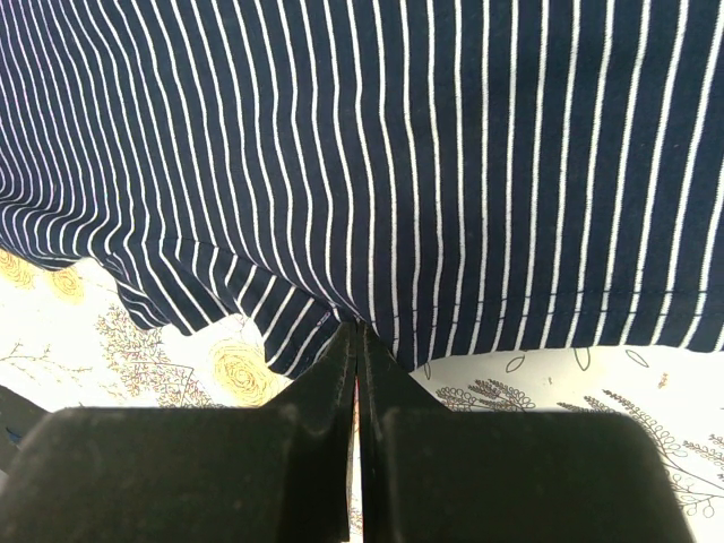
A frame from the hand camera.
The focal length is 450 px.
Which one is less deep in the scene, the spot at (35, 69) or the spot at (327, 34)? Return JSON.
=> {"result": "spot at (327, 34)"}
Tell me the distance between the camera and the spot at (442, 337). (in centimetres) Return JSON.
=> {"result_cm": 13.6}
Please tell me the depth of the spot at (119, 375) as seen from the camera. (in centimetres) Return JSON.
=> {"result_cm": 22.8}
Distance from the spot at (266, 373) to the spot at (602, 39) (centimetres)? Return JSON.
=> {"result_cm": 15.5}
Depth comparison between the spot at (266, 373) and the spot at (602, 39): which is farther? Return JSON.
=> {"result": "spot at (266, 373)"}
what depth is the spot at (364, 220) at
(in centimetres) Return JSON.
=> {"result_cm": 13.1}
